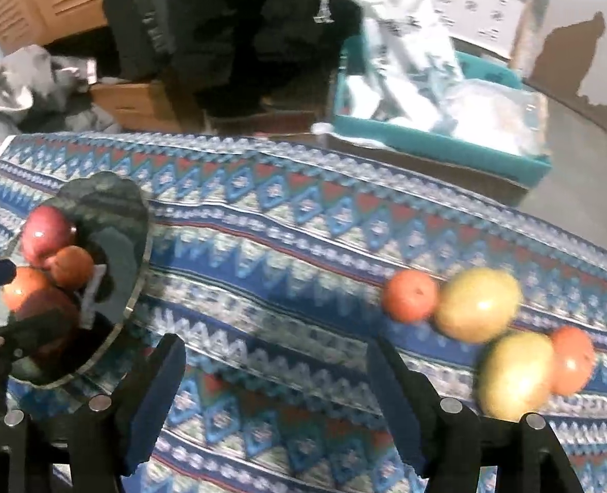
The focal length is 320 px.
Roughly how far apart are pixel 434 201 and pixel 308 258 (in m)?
0.14

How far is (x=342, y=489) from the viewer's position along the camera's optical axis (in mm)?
196

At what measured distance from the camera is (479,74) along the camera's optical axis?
0.50 metres

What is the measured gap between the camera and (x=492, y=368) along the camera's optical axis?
211mm

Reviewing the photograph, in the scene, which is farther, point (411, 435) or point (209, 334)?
point (209, 334)

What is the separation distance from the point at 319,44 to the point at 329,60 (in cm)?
4.1

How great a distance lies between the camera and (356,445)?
217 millimetres

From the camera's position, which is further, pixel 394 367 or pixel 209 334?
pixel 209 334

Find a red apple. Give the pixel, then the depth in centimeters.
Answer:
(46, 232), 25.9 centimeters

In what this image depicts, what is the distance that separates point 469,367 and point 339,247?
168 millimetres

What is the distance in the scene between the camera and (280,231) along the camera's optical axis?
29.1 cm

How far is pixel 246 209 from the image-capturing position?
297 millimetres

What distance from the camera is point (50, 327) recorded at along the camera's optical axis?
0.12m

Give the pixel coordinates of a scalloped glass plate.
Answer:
[117, 215]

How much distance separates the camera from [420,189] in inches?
11.98

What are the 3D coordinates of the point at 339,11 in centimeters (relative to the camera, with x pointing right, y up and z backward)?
(6.7, 37.2, -40.0)

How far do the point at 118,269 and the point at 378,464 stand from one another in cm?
30.9

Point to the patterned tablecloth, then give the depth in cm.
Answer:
[288, 236], 29.1 cm

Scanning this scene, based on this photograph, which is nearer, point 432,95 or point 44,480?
point 44,480

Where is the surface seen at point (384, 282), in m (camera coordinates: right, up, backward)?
(0.074, -0.032, -0.282)
